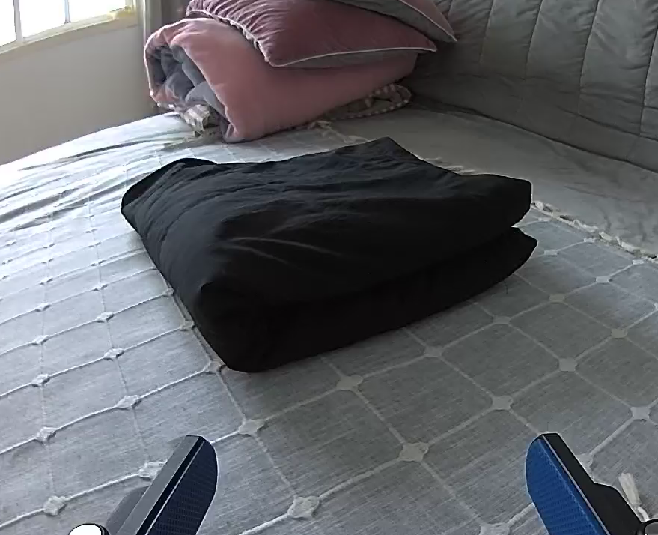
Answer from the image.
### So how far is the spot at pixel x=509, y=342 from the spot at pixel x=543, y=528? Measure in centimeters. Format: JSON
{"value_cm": 17.1}

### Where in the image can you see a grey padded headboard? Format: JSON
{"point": [633, 30]}

